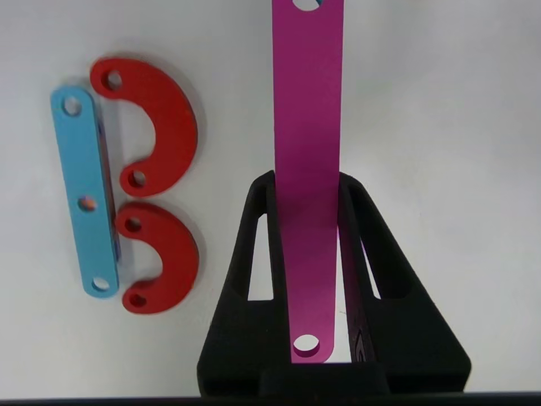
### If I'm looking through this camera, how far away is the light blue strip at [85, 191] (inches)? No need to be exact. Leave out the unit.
8

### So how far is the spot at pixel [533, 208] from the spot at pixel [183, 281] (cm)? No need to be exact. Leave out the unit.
21

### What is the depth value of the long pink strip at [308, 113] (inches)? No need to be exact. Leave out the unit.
4

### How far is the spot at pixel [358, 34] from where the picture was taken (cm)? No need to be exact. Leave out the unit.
18

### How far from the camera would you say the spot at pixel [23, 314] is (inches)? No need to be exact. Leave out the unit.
9

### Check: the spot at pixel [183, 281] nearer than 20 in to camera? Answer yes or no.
yes

